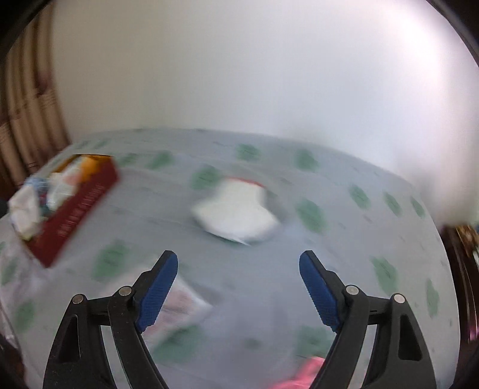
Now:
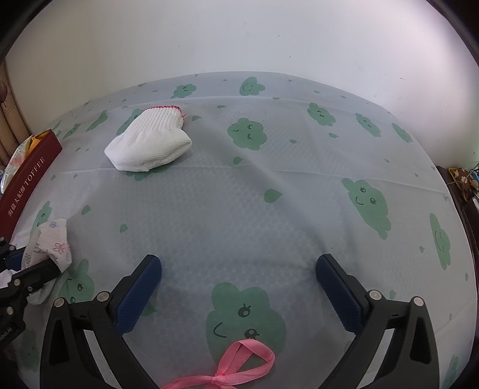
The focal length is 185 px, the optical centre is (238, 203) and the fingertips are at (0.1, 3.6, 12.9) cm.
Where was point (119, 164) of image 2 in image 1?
[217, 231]
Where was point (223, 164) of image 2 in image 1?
[300, 244]
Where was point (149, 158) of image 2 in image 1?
[246, 233]
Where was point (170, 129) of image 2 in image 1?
[260, 208]
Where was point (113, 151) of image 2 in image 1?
[208, 217]
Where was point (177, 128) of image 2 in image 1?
[264, 208]
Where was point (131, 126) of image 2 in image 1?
[224, 196]
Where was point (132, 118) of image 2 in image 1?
[209, 178]
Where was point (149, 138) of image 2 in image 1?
[245, 215]
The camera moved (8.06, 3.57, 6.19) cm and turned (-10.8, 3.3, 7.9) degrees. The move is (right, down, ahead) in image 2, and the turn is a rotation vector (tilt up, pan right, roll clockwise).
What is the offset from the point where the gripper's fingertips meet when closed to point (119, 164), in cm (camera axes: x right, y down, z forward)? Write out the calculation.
In image 1: (217, 231)
Lens distortion: too large to triangulate
Depth by eye ~ 15.4 cm
Right of the camera ~ -11.9 cm
Down from the camera ~ -3.9 cm
Offset = (right, down, depth) - fingertips = (-11.9, -3.9, 15.4) - (0.1, 3.6, 12.9) = (-12.0, -7.5, 2.5) cm
Between the fingers? no
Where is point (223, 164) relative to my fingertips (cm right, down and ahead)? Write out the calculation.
In image 1: (300, 244)
Lens distortion: small
Without the rotation = (300, 244) rotated by (10.8, -3.3, -7.9) degrees = (290, 200)
Shift in x = 290 - 223 = 67 px
Pixels from centre = 290 - 238 = 52 px
Depth = (focal length * move right - pixels from centre * move ahead) / shift = (185 * 8.06 - 52 * 6.19) / 67 = (1491.1 - 321.88) / 67 = 1169.22 / 67 = 17.5 cm
Right of the camera = (x - centre x) * depth / focal length = (223 - 238) * 17.5 / 185 = -1.4 cm
Down from the camera = (y - centre y) * depth / focal length = (164 - 203) * 17.5 / 185 = -3.7 cm
Offset = (right, down, depth) - fingertips = (-1.4, -3.7, 17.5) - (0.1, 3.6, 12.9) = (-1.5, -7.3, 4.6) cm
Between the fingers? no
